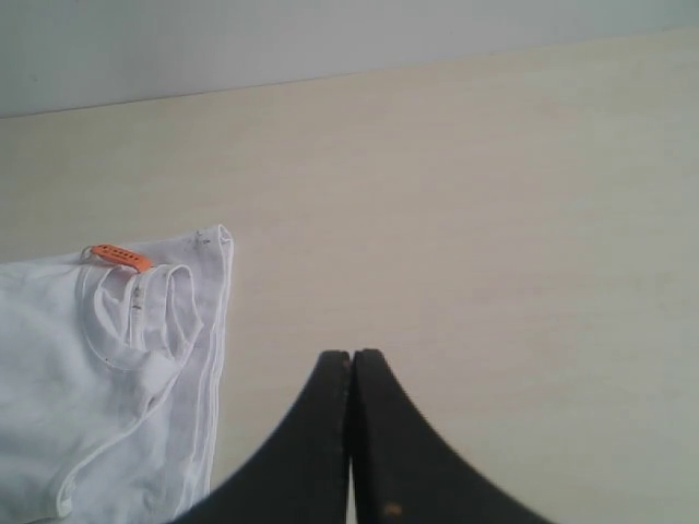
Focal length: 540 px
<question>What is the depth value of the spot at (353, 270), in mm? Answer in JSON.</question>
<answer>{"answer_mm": 439}</answer>
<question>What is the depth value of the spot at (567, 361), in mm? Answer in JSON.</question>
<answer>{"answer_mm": 366}</answer>
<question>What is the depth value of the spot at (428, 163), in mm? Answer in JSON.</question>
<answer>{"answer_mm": 518}</answer>
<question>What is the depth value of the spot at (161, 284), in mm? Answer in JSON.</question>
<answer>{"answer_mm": 419}</answer>
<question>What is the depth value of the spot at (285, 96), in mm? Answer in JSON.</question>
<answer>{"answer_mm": 624}</answer>
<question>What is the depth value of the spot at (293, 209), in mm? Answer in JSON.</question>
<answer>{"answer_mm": 495}</answer>
